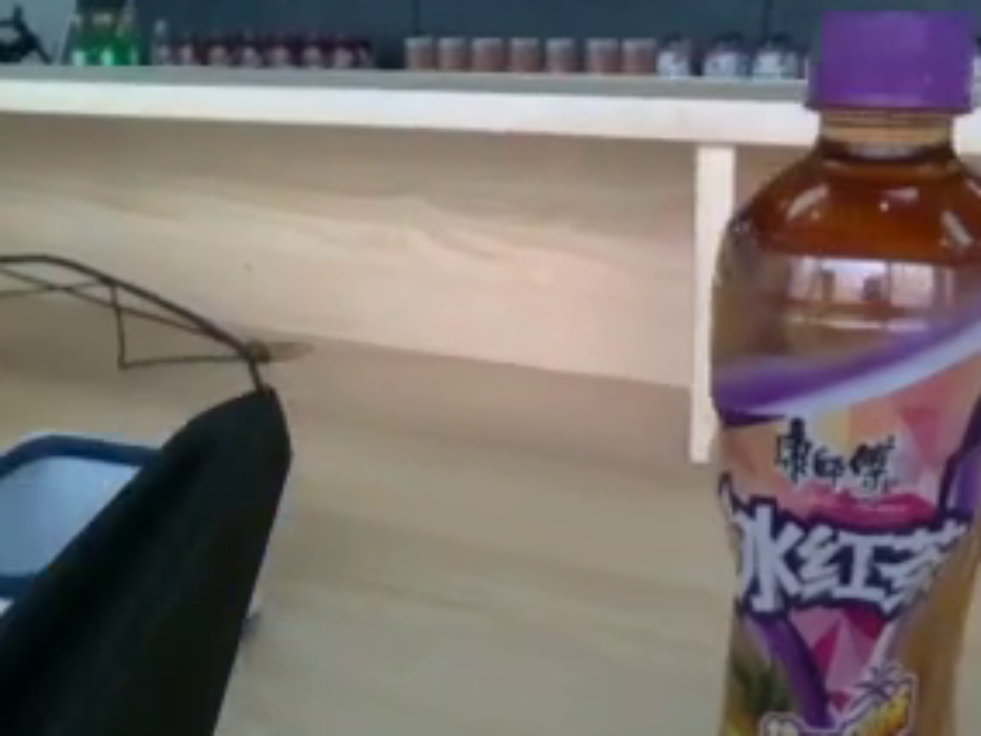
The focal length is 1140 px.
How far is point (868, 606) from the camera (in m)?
0.23
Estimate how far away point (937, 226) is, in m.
0.20
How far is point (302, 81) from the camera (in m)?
0.66
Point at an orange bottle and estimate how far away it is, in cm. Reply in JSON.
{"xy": [875, 295], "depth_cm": 19.8}
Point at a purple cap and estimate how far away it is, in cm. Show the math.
Position in the image: (889, 53)
Edge pixels: (817, 58), (969, 62)
Size in the image = √((969 - 817)² + (62 - 58)²) = 152 px
True size ≈ 2.6 cm
Depth = focal length × true size / size in the image = 1140 × 2.6 / 152 = 19.5 cm
